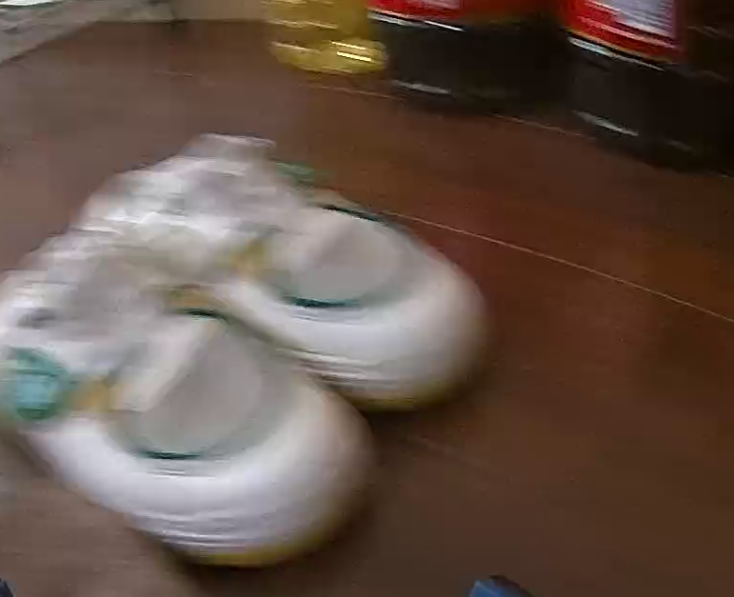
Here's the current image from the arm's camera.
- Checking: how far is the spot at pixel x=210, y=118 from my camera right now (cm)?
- Roughly 57.1 cm from the viewpoint.
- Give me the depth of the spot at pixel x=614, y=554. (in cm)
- The depth is 26.2 cm.
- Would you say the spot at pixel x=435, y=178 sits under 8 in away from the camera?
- No.
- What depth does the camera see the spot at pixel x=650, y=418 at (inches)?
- It's 12.1 in away.
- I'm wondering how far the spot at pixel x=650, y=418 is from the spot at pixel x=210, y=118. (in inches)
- I get 16.5 in.
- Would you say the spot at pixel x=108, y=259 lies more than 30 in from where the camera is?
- No.
